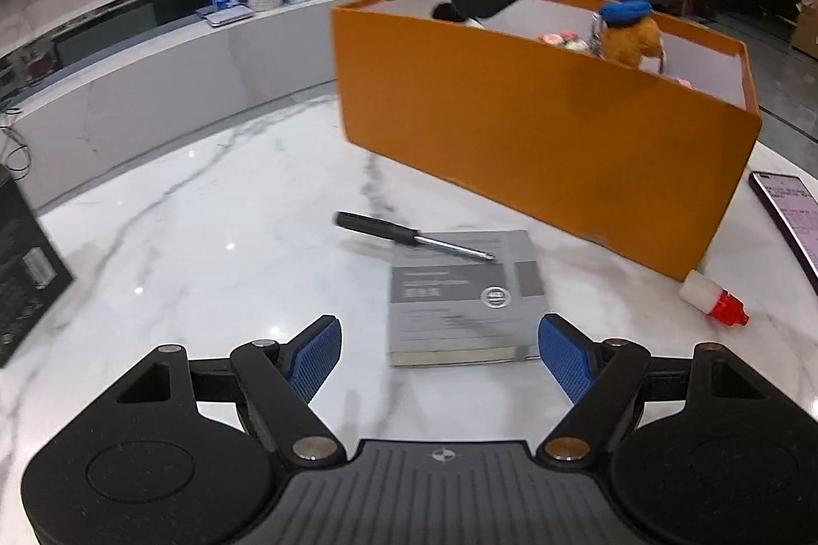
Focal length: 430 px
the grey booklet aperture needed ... 7.9 centimeters.
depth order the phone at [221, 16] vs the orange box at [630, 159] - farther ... The phone.
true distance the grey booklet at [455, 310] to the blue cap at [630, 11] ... 27.7 centimeters.
